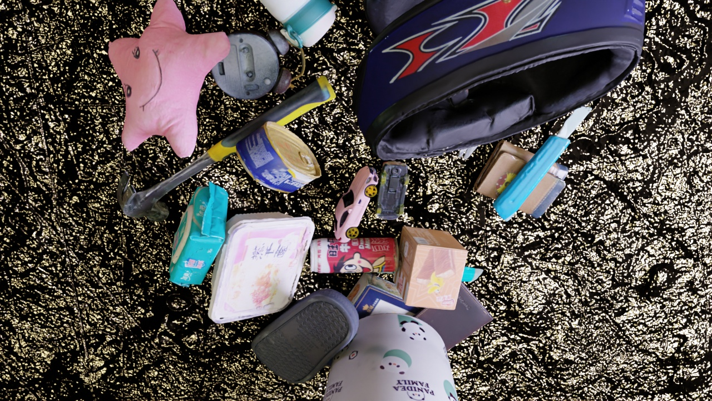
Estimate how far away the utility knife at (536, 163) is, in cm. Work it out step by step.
Edge pixels: (590, 107), (498, 214)
Actual span across the view ≈ 19.9 cm
Span in pixels = √((590 − 498)² + (214 − 107)²) = 141 px
Focal length ≈ 510 px
Distance from the camera = focal length × actual span / span in pixels = 510 × 19.9 / 141 = 72.0 cm
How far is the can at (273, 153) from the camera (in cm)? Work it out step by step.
Edge pixels: (257, 129), (299, 188)
Actual span across the view ≈ 9.4 cm
Span in pixels = √((299 − 257)² + (188 − 129)²) = 72 px
Distance from the camera = focal length × actual span / span in pixels = 510 × 9.4 / 72 = 66.6 cm
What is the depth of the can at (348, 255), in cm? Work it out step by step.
Edge pixels: (310, 255), (397, 255)
Actual span across the view ≈ 13.4 cm
Span in pixels = 397 − 310 = 87 px
Distance from the camera = focal length × actual span / span in pixels = 510 × 13.4 / 87 = 78.6 cm
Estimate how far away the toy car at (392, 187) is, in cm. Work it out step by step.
Edge pixels: (396, 161), (388, 220)
Actual span across the view ≈ 8.7 cm
Span in pixels = √((396 − 388)² + (220 − 161)²) = 60 px
Distance from the camera = focal length × actual span / span in pixels = 510 × 8.7 / 60 = 74.0 cm
